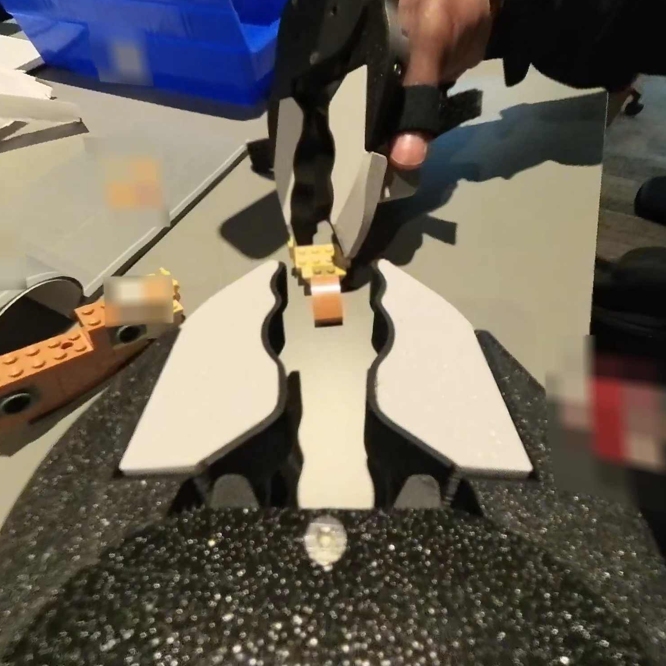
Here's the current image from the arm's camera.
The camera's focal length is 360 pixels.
How far apart, point to point, are the spot at pixel (312,426) and the spot at pixel (535,557) in cm? Round it.
13
Report the depth value at the spot at pixel (535,557). (in cm) Round it.
5
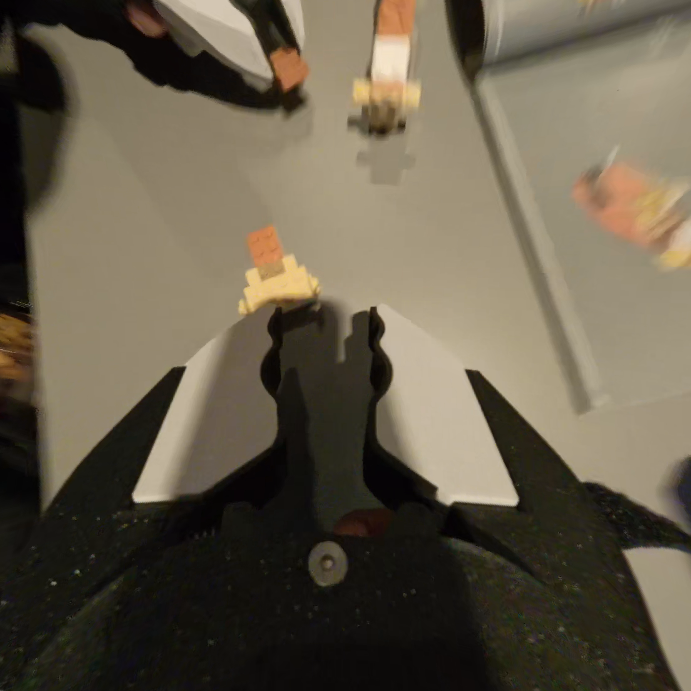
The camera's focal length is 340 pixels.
How far apart, point to point, are the spot at pixel (456,612) and the spot at pixel (85,84) in cm? Round it.
30
Report the depth value at the spot at pixel (85,84). (in cm) Round it.
19
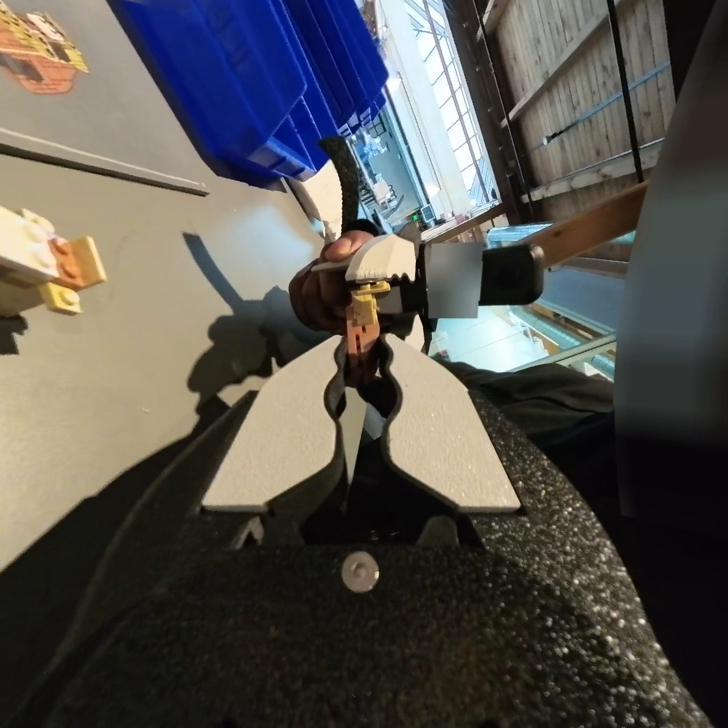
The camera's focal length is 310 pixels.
How far apart, point to point, are the spot at pixel (267,131) and the spot at pixel (175,393) in cm? Round it.
24
Report the depth value at the spot at pixel (139,350). (in cm) Round it.
14
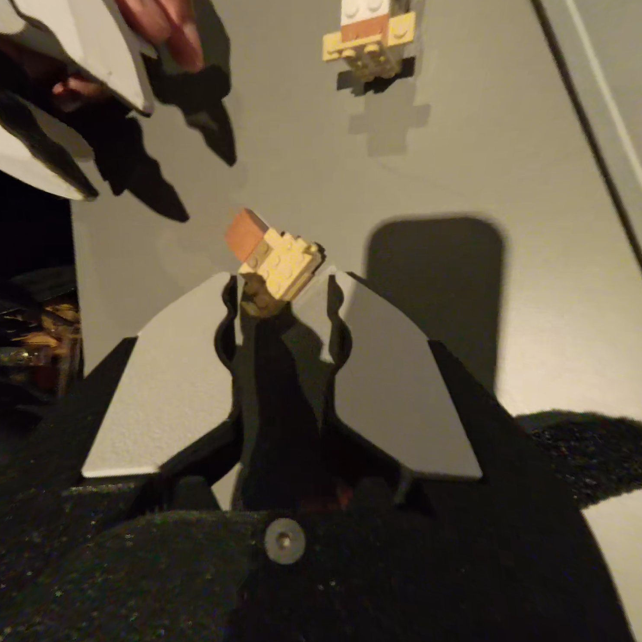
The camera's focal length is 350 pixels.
How far apart, point to point, are the spot at pixel (485,409) and the spot at pixel (536,99) in cm? Round it.
11
Report the depth value at the spot at pixel (485,409). (in cm) Round it.
8
